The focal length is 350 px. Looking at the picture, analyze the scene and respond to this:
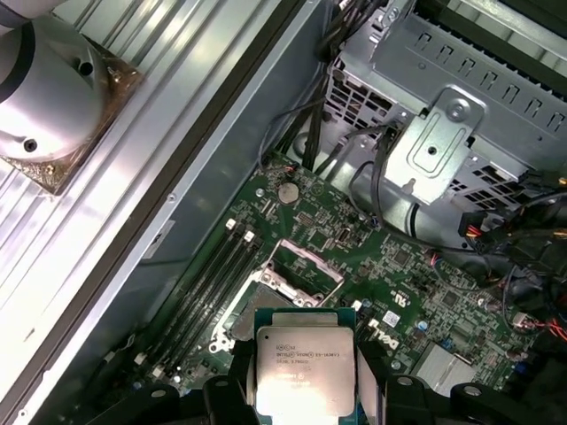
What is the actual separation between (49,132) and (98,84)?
67mm

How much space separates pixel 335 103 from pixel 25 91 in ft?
0.868

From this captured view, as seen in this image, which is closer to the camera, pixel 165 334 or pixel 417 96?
pixel 417 96

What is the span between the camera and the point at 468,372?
31.3 cm

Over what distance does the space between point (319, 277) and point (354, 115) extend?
0.155 metres

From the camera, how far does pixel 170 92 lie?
1.221ft

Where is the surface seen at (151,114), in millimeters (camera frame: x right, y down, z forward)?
(-141, -110, 372)

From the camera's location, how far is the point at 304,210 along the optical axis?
1.105ft

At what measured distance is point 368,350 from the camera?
13.8cm

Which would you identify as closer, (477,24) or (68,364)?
(68,364)

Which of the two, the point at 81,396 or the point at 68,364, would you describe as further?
the point at 81,396

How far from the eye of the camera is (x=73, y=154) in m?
0.364

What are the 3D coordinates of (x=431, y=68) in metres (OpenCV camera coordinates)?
(0.111, -0.112, 0.261)

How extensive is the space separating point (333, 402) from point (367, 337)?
0.616 feet

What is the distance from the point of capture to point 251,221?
0.337m

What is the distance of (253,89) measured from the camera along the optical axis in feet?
0.636

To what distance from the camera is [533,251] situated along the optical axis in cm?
25.3
